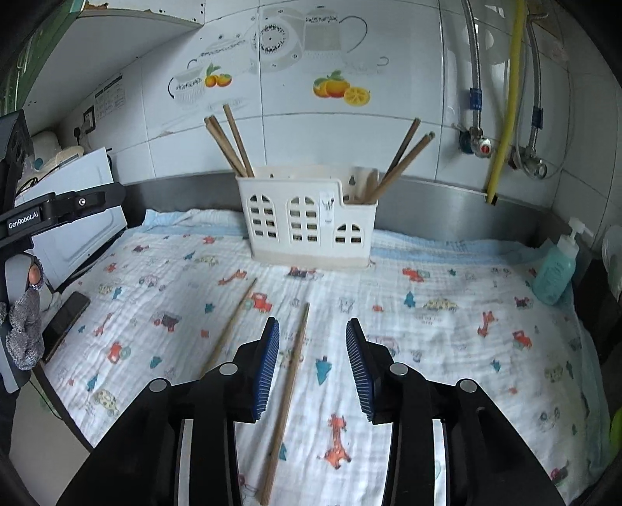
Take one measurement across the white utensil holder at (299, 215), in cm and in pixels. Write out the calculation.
True size ≈ 15.4 cm
Opposite edges: (307, 166), (307, 267)
Size in pixels = 267 - 166 = 101 px
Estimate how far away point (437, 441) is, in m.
0.151
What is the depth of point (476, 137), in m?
0.281
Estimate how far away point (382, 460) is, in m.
0.149
